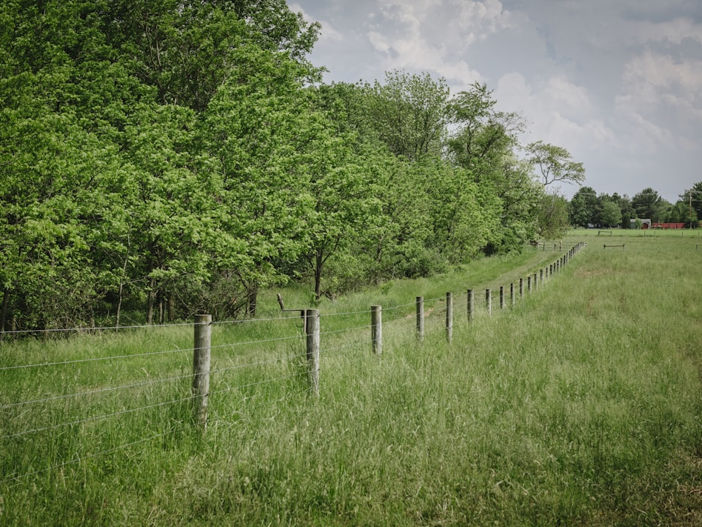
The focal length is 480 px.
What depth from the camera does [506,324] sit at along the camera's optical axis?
11625mm

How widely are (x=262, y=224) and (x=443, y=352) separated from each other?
9141 mm

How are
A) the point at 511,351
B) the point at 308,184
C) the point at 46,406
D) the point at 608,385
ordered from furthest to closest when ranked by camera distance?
1. the point at 308,184
2. the point at 511,351
3. the point at 608,385
4. the point at 46,406

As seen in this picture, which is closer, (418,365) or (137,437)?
(137,437)

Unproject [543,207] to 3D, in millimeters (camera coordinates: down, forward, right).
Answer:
(-8037, 69887, 27807)

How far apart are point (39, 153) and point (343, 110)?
20204mm

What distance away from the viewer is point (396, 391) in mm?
6289

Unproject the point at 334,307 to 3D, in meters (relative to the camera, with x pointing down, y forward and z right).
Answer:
(1.56, 17.35, -0.59)

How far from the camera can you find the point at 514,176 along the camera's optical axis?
48989mm

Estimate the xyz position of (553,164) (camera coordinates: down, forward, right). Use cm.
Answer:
(-1213, 5903, 2476)

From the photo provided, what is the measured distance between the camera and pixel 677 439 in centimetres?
522

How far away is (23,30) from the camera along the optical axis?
17512mm

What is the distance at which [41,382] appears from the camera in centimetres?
741

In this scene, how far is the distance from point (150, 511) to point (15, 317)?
11817 millimetres

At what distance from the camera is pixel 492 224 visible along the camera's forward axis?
126 feet

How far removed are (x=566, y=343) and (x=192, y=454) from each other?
25.0 feet

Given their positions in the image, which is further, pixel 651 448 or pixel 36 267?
pixel 36 267

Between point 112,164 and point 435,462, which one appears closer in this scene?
point 435,462

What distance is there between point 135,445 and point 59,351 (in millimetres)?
6344

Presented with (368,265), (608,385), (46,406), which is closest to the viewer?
(46,406)

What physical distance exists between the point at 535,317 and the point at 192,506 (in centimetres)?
1106

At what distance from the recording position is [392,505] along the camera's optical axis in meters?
4.16

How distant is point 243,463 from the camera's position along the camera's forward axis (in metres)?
4.37
